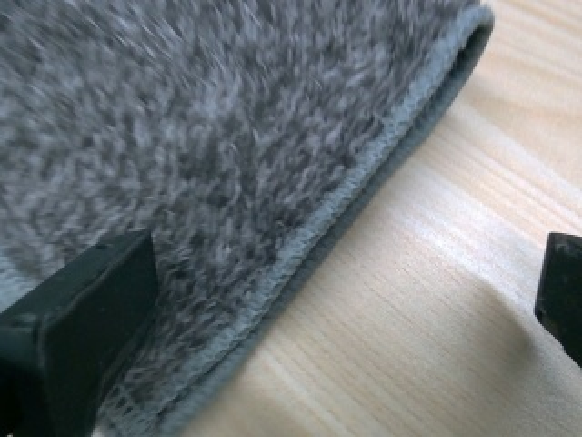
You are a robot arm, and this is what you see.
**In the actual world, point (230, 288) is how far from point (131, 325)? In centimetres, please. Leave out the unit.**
3

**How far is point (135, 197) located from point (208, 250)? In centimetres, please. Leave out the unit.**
2

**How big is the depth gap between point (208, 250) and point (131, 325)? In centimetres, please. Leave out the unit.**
3

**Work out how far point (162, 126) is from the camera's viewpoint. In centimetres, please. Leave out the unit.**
11

